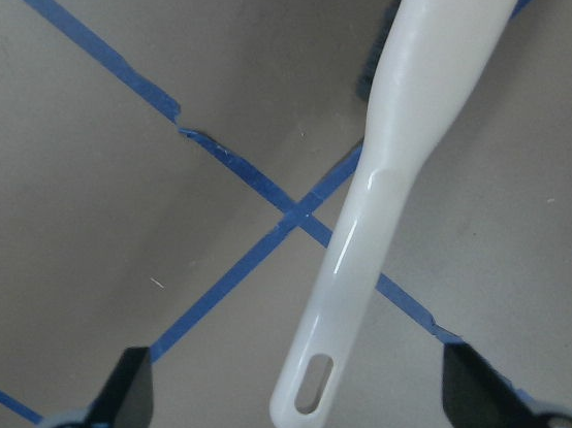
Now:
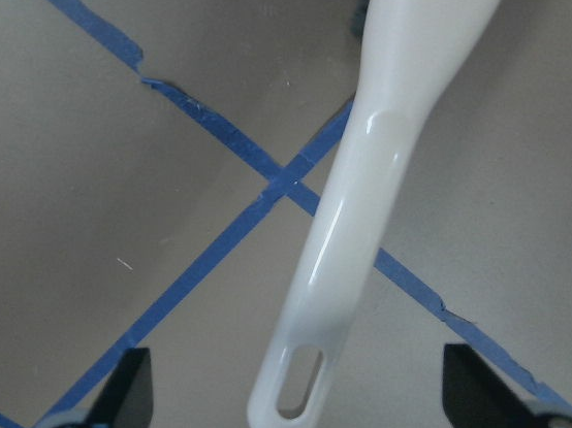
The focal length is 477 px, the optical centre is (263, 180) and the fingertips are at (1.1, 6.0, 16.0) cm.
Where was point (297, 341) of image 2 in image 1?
[312, 350]
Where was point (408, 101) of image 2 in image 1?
[403, 160]
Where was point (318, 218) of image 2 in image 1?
[329, 252]
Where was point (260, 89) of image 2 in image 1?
[279, 138]
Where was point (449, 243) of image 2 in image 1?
[438, 268]
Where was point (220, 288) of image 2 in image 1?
[240, 304]
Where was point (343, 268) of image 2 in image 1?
[349, 293]
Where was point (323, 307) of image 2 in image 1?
[333, 324]
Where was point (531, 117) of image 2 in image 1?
[507, 162]
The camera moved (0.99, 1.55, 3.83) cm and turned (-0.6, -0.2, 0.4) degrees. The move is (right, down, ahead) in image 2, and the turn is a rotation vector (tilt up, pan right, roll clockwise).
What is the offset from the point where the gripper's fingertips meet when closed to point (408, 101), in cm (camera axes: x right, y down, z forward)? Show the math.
Same point in image 1: (403, 160)
Lens distortion: small
Corrected for the turn = (403, 160) rotated by (0.6, 0.2, -0.4) degrees = (405, 154)
Disparity in y = 154 - 101 = 53 px
Pixels from centre = 154 - 180 = -26 px
Depth = (focal length * move down - pixels from centre * move ahead) / disparity = (477 * 1.55 - (-26) * 3.83) / 53 = (739.35 - (-99.58)) / 53 = 838.93 / 53 = 15.8 cm
Right of the camera = (x - centre x) * depth / focal length = (408 - 263) * 15.8 / 477 = 4.8 cm
Down from the camera = (y - centre y) * depth / focal length = (101 - 180) * 15.8 / 477 = -2.6 cm
Offset = (right, down, depth) - fingertips = (4.8, -2.6, 15.8) - (1.1, 6.0, 16.0) = (3.7, -8.6, -0.2) cm
Between the fingers? no
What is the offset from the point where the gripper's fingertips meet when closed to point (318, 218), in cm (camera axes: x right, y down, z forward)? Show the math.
Same point in image 1: (329, 252)
Lens distortion: small
Corrected for the turn = (329, 252) rotated by (0.6, 0.2, -0.4) degrees = (331, 246)
Disparity in y = 246 - 218 = 28 px
Pixels from centre = 246 - 180 = 66 px
Depth = (focal length * move down - pixels from centre * move ahead) / disparity = (477 * 1.55 - 66 * 3.83) / 28 = (739.35 - 252.78) / 28 = 486.57 / 28 = 17.4 cm
Right of the camera = (x - centre x) * depth / focal length = (318 - 263) * 17.4 / 477 = 2.0 cm
Down from the camera = (y - centre y) * depth / focal length = (218 - 180) * 17.4 / 477 = 1.4 cm
Offset = (right, down, depth) - fingertips = (2.0, 1.4, 17.4) - (1.1, 6.0, 16.0) = (0.9, -4.6, 1.4) cm
Between the fingers? no
